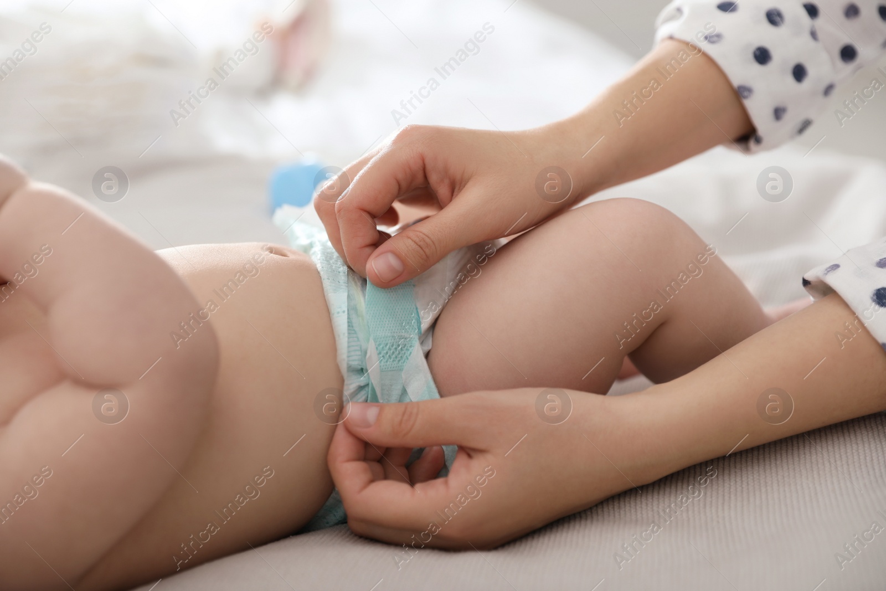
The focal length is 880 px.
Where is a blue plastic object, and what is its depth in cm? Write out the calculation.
Pixel: (295, 183)
Edge pixels: (270, 200), (322, 164)
Apparent span = sqrt((322 - 270)^2 + (200 - 164)^2) = 63 px
Actual span: about 4.0 cm
Depth = focal length * actual span / apparent span = 880 * 4.0 / 63 = 55.9 cm
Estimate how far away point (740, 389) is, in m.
0.339
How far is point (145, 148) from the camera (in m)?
0.588
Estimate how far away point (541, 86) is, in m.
0.740
